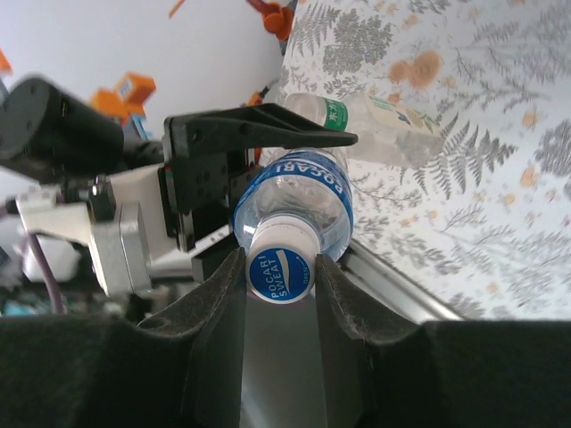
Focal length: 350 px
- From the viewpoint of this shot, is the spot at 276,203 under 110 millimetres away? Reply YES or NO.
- NO.
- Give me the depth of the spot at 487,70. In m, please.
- About 0.383 metres.
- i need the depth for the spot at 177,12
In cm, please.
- About 66.4 centimetres.
